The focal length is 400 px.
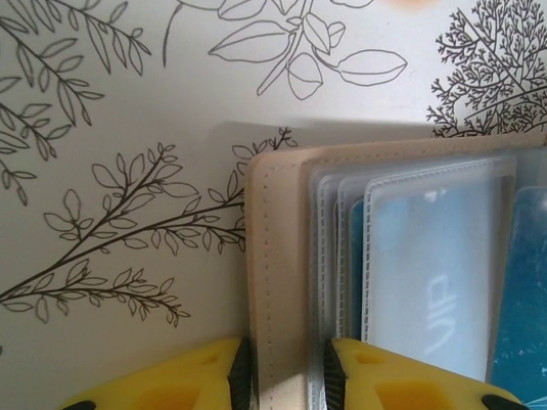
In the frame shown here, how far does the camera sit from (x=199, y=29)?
0.254 feet

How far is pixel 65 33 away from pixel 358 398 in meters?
0.078

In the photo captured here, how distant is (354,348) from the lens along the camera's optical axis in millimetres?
81

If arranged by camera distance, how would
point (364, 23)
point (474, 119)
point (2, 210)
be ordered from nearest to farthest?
point (2, 210)
point (364, 23)
point (474, 119)

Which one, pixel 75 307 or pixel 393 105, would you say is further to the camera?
pixel 393 105

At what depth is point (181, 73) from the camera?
0.255ft

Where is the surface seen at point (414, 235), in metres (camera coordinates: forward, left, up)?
(0.091, -0.032, -0.007)

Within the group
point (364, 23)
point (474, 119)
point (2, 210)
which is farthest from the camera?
point (474, 119)

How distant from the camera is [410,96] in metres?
0.102

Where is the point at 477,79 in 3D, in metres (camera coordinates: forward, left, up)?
(0.111, -0.058, 0.035)

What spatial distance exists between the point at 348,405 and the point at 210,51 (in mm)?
70

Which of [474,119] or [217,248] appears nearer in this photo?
[217,248]

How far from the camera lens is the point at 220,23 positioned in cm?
7.9

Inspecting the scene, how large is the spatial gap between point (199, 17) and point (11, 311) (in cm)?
6.5

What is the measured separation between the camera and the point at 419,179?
89 mm

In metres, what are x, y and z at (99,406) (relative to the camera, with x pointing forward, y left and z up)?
(0.061, 0.027, -0.031)

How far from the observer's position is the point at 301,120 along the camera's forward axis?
9.0 cm

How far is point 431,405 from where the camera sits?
67mm

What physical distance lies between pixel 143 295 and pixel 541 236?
0.106m

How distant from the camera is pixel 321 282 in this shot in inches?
3.41

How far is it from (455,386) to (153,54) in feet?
0.260

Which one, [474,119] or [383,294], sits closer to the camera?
[383,294]
